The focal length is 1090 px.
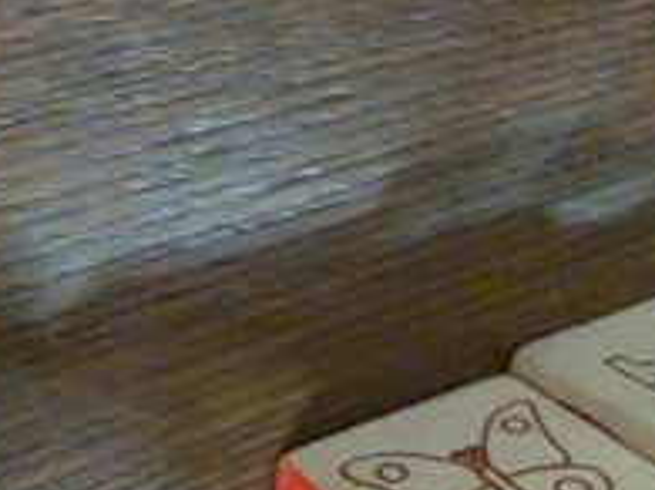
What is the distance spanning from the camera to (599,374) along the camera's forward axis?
0.12m

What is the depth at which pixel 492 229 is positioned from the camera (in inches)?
4.50

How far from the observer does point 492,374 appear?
122mm

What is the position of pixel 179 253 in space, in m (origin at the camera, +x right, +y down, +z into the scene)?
(-0.012, 0.001, 0.094)

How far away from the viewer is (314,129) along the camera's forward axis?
0.10 meters

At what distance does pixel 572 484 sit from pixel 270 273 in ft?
0.12

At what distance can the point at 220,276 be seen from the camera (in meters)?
0.10

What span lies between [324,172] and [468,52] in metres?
0.02

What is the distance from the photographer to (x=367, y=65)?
9.9 cm

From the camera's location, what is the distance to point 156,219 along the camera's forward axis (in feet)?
0.30

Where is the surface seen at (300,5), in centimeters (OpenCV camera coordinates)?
(-0.2, -2.0, 9.3)

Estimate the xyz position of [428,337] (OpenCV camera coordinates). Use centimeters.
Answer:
(1.1, 1.0, 11.4)

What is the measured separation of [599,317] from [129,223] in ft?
0.21

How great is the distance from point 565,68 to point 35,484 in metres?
0.07

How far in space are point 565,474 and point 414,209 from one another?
3.0 centimetres

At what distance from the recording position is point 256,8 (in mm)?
91

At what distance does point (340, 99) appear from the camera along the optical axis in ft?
0.32
